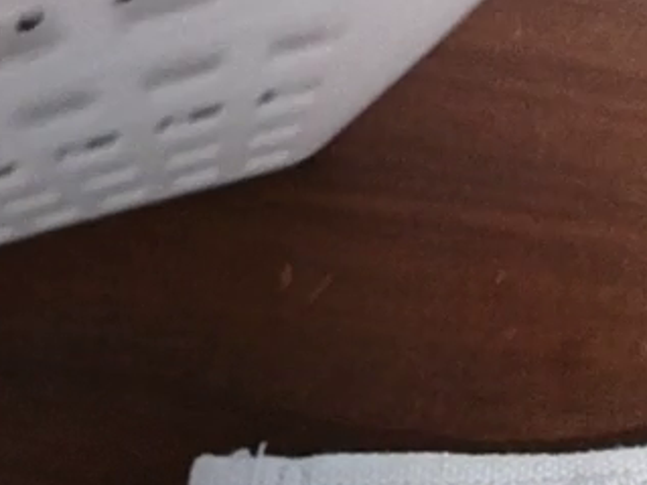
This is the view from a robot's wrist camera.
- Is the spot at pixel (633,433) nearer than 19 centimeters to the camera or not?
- yes
